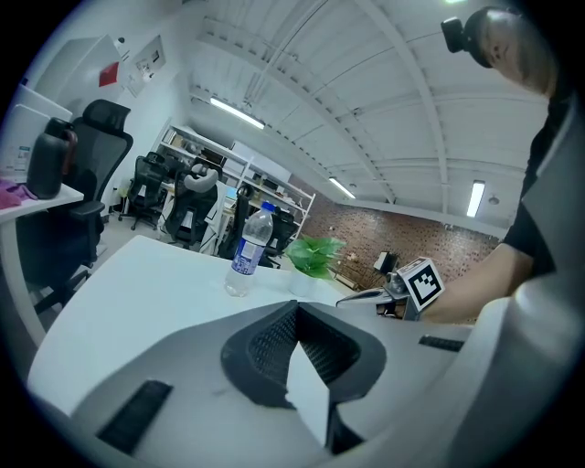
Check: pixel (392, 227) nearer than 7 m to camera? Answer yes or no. Yes
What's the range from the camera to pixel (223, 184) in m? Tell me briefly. Roughly 1.25 m from the viewpoint.
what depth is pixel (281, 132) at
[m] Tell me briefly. 3.01 m, roughly.
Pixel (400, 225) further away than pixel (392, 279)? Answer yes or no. Yes
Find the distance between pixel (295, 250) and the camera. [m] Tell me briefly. 0.35 m.
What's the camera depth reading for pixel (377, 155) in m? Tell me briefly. The camera is 2.43 m from pixel (377, 155).
